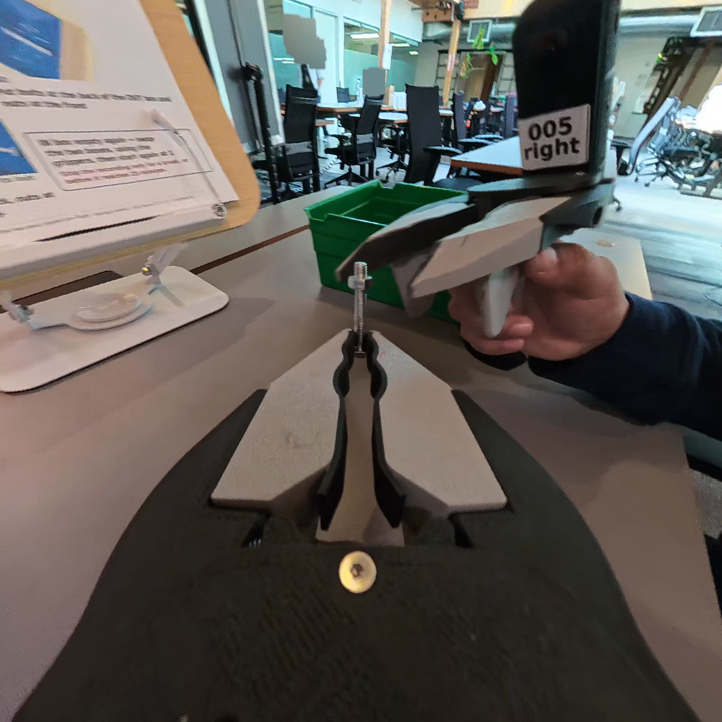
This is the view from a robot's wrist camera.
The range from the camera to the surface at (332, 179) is 390.5 centimeters.
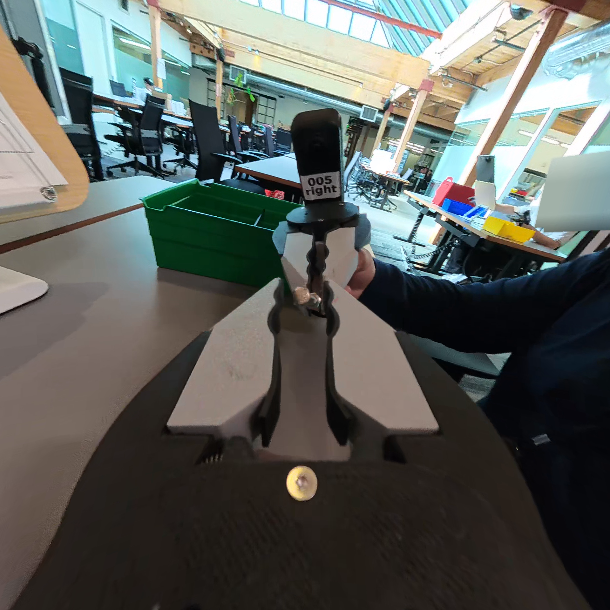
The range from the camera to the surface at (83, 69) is 495.6 centimeters.
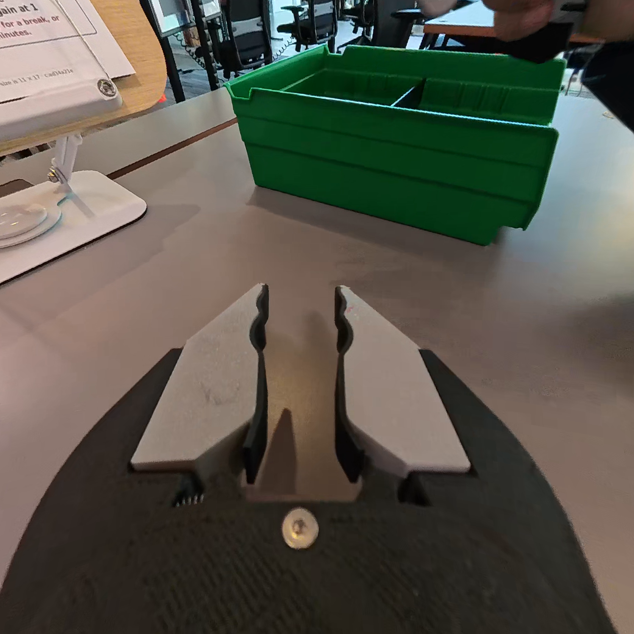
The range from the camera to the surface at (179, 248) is 28.8 centimeters.
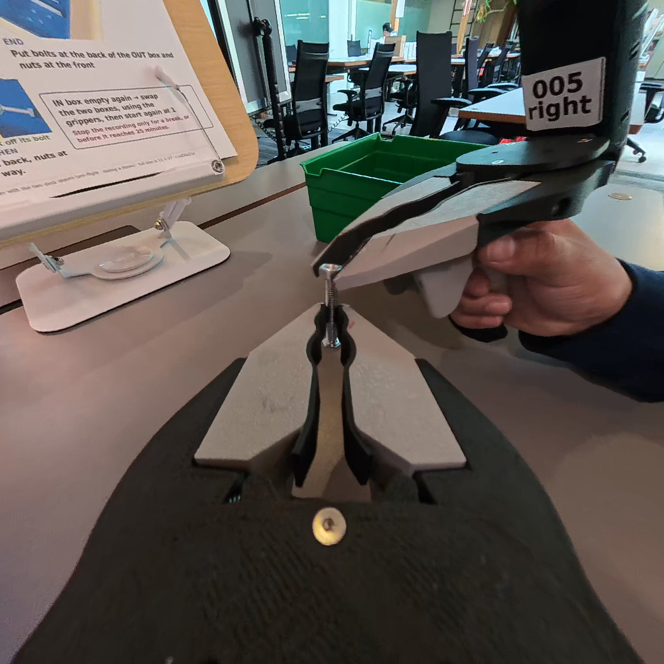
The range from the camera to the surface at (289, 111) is 273.1 centimeters.
